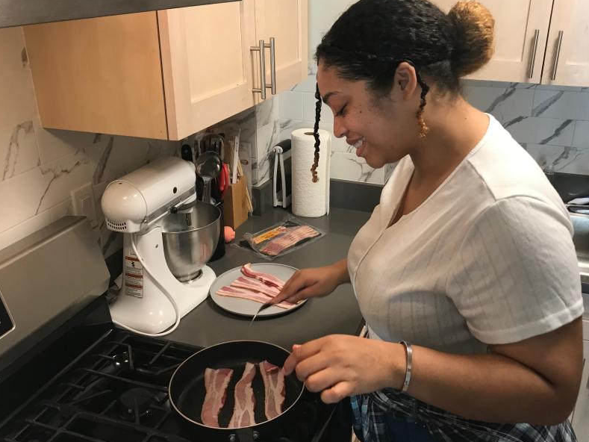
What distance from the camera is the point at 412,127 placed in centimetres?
95

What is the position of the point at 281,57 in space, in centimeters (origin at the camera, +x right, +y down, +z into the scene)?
(-4, -47, 166)

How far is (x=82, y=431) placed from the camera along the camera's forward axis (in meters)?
1.10

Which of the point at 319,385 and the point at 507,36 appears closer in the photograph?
the point at 319,385

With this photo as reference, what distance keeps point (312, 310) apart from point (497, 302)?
27.4 inches

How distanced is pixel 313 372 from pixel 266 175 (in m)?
1.26

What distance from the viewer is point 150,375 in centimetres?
125

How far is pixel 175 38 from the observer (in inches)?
44.4

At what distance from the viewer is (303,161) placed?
200cm

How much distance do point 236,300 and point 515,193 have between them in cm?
85

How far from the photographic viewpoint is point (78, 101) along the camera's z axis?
1219 mm

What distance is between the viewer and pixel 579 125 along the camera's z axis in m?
1.95

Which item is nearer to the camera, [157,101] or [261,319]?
[157,101]

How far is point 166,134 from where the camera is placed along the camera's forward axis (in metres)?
1.18

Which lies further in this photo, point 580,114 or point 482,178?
point 580,114

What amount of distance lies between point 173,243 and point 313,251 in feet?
1.71

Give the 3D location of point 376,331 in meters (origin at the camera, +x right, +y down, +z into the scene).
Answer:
(0.16, 0.21, 1.08)

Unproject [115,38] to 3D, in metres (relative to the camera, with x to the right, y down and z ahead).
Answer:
(-0.35, -0.36, 1.15)

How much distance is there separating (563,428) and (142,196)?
0.99 m

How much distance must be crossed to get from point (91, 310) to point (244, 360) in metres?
0.36

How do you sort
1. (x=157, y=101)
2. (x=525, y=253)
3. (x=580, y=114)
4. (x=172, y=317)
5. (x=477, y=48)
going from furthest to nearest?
1. (x=580, y=114)
2. (x=172, y=317)
3. (x=157, y=101)
4. (x=477, y=48)
5. (x=525, y=253)

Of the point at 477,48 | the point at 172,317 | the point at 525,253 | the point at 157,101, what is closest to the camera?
the point at 525,253

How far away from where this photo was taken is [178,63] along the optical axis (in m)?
1.15
